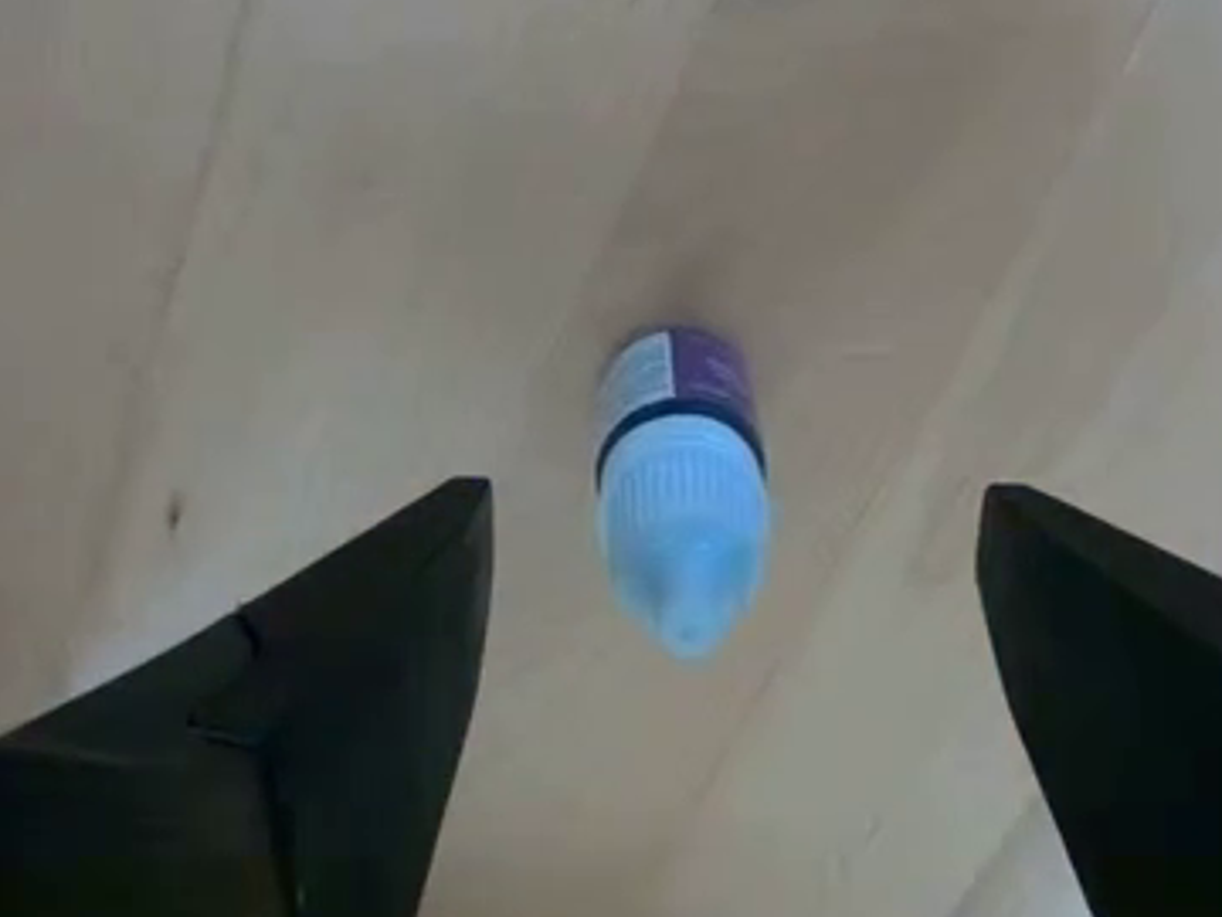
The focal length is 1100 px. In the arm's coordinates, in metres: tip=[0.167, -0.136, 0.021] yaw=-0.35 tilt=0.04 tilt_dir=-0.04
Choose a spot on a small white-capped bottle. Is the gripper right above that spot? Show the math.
Small white-capped bottle: at (683, 500)
Where the gripper would land: (732, 529)
Offset right in the image ≈ -0.005 m
Offset up in the image ≈ 0.002 m
Image right, in the arm's axes = (cos(yaw), sin(yaw)) = (cos(-0.35), sin(-0.35)) = (0.939, -0.343)
Image up, in the arm's axes = (-sin(yaw), cos(yaw)) = (0.343, 0.939)
Move = offset right × image right + offset up × image up = -0.005 × (0.939, -0.343) + 0.002 × (0.343, 0.939) = (-0.004, 0.004) m
Target = tip + move = (0.167, -0.136) + (-0.004, 0.004) = (0.163, -0.132) m
Length of the move = √((-0.004)² + 0.004²) = 0.006 m
Lined up (within 0.02 m)? 0.006 < 0.02, so yes
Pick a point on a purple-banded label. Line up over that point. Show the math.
Purple-banded label: at (677, 361)
Where the gripper would land: (732, 529)
Offset right in the image ≈ -0.004 m
Offset up in the image ≈ 0.009 m
Image right, in the arm's axes = (cos(yaw), sin(yaw)) = (cos(-0.35), sin(-0.35)) = (0.939, -0.343)
Image up, in the arm's axes = (-sin(yaw), cos(yaw)) = (0.343, 0.939)
Move = offset right × image right + offset up × image up = -0.004 × (0.939, -0.343) + 0.009 × (0.343, 0.939) = (-0.001, 0.010) m
Target = tip + move = (0.167, -0.136) + (-0.001, 0.010) = (0.166, -0.126) m
Length of the move = √((-0.001)² + 0.010²) = 0.010 m
Lined up before moving (within 0.02 m)? 0.010 < 0.02, so yes
